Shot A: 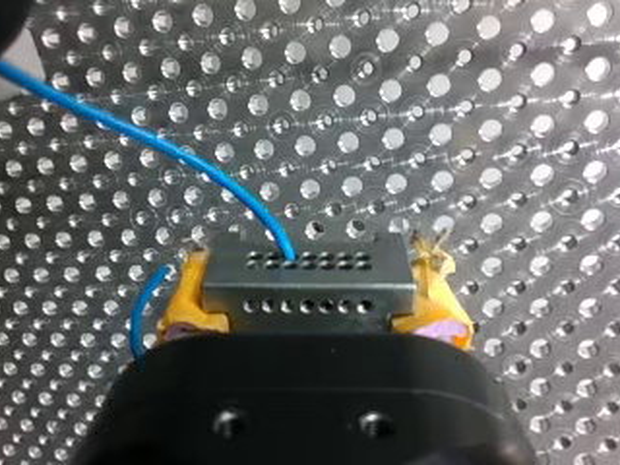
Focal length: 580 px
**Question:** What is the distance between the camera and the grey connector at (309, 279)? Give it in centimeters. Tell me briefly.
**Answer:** 11.9 cm from the camera.

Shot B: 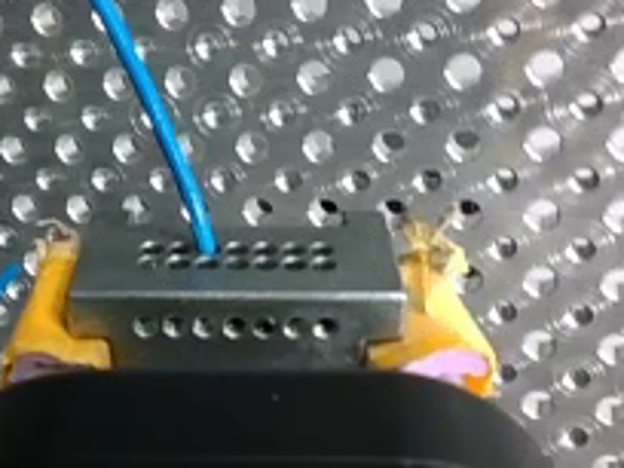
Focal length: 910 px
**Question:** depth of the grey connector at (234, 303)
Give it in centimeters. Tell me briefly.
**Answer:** Estimated at 11.7 cm.

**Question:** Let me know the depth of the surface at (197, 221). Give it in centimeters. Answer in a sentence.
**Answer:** The camera is 12.7 cm from the surface at (197, 221).

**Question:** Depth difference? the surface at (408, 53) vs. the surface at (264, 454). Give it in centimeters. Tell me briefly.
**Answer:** Looks like 16.5 cm.

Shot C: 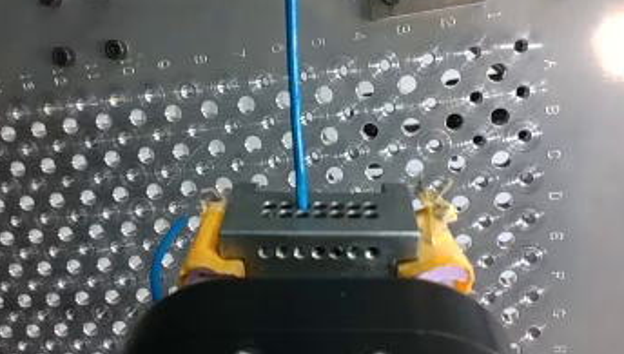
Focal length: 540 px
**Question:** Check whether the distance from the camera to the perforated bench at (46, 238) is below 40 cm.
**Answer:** yes

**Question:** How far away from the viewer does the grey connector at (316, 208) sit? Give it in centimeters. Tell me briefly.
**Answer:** About 12.8 cm from the camera.

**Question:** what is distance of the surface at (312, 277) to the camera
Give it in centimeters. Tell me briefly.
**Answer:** Estimated at 12.1 cm.

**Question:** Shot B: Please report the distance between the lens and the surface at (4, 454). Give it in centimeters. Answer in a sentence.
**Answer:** That's 7.8 cm.

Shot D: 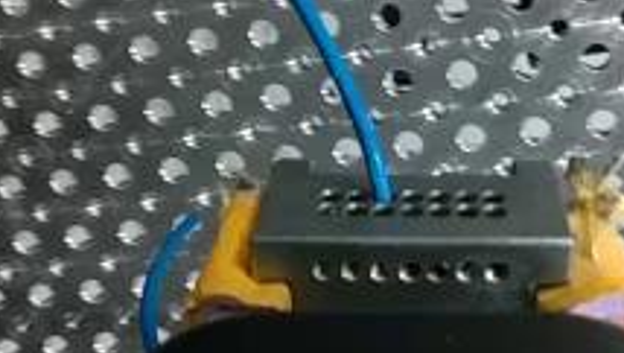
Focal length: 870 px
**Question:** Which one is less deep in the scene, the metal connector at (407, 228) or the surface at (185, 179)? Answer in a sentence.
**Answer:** The metal connector at (407, 228) is closer to the camera.

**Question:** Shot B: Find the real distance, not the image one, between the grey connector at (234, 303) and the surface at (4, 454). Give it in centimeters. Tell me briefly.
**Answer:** About 4.3 cm apart.

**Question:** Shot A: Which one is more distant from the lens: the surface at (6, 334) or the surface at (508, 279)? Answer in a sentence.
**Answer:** The surface at (6, 334) is more distant.

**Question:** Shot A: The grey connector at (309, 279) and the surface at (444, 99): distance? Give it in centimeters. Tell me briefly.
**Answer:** Approximately 15.1 cm.

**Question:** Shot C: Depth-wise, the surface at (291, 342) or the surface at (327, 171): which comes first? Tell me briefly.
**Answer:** The surface at (291, 342), it seems.

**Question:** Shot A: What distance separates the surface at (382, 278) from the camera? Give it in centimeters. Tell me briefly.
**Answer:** Somewhere near 11.9 cm.

